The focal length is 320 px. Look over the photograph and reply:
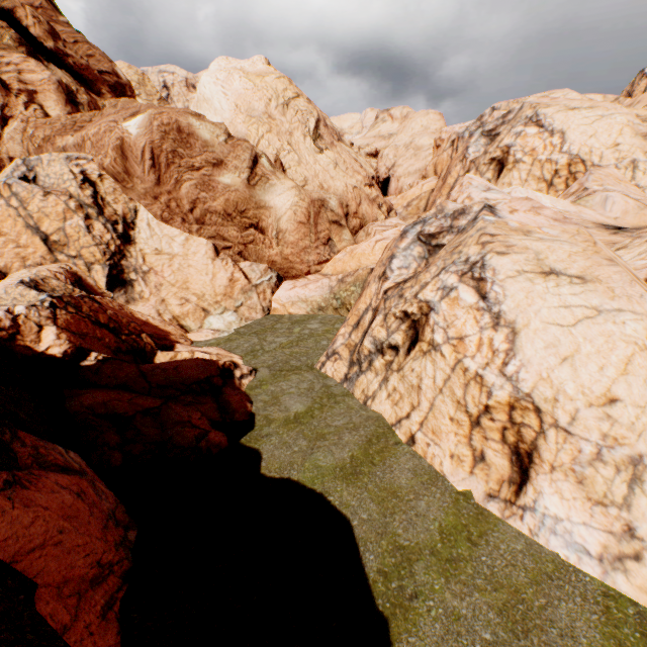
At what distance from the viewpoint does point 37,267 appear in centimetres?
1839

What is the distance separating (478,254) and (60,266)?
72.1 feet

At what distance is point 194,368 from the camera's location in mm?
13266

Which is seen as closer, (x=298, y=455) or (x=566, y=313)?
(x=566, y=313)

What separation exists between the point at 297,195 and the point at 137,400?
1890 cm

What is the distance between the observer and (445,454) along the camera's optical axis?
30.2ft

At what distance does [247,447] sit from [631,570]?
9.39 metres

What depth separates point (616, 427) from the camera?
705 cm

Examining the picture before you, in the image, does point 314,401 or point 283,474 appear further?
point 314,401

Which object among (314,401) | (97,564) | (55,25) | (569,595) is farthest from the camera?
(55,25)

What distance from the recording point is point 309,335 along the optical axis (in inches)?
771

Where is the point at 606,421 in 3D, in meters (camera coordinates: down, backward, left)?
(2.15, -7.12, -6.22)

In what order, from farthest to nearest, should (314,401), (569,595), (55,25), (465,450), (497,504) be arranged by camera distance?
(55,25) → (314,401) → (465,450) → (497,504) → (569,595)

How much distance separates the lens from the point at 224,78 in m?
30.3

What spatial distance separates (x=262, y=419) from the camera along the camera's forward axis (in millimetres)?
11836

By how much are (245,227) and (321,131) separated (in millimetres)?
14009

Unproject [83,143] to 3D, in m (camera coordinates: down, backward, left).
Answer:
(-12.32, -22.09, 16.40)

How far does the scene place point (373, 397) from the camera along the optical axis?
39.6ft

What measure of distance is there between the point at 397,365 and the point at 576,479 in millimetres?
5431

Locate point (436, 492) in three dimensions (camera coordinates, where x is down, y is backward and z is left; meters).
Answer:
(4.45, -8.50, -2.96)

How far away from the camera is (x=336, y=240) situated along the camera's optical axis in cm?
2744

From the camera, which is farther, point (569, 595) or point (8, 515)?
point (569, 595)

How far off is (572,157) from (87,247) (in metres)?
34.2
